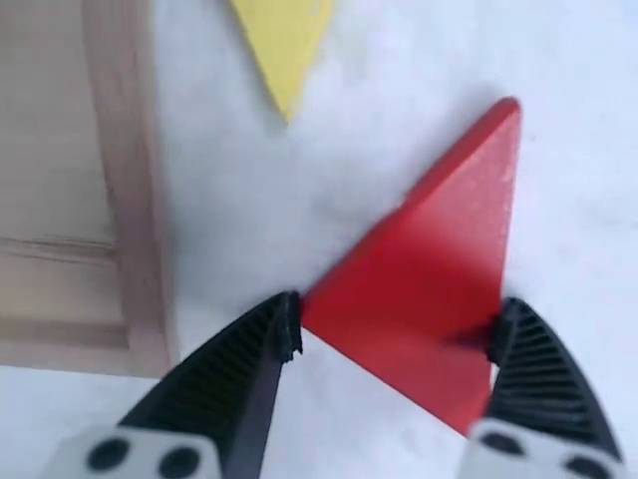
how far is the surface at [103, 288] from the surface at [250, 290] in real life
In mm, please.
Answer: 39 millimeters
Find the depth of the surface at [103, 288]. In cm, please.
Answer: 11.8 centimeters
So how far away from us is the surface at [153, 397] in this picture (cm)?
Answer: 8.7 centimeters
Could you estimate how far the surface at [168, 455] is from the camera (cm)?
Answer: 7.2 centimeters
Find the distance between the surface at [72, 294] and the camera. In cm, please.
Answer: 12.0 centimeters
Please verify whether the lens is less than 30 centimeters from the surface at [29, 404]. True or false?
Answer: true
